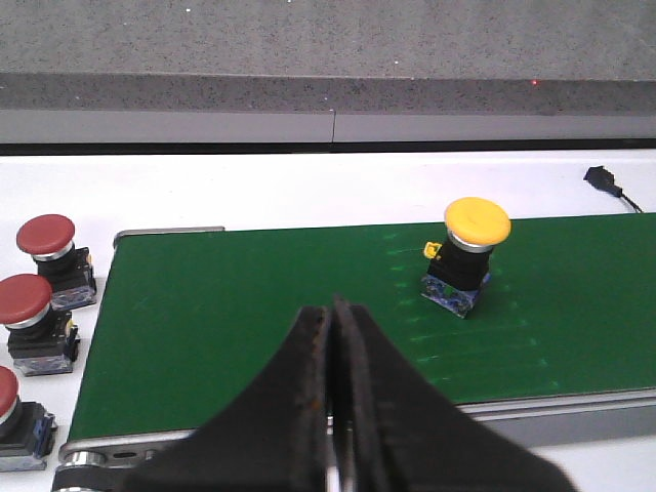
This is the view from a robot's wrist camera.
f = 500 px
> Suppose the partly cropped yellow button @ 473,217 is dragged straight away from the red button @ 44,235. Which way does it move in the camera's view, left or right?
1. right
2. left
1
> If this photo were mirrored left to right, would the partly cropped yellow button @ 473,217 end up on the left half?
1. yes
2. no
1
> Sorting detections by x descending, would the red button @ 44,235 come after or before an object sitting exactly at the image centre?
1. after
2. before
1
